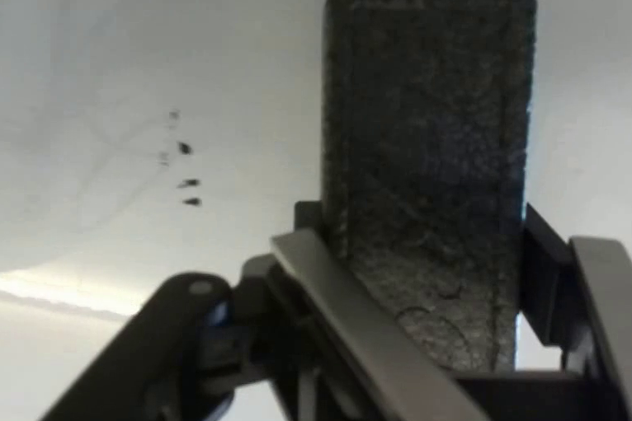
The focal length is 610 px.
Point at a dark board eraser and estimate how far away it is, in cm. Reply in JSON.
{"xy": [425, 91], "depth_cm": 14.0}
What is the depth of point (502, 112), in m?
0.14
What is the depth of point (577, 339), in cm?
12.1
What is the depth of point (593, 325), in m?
0.10
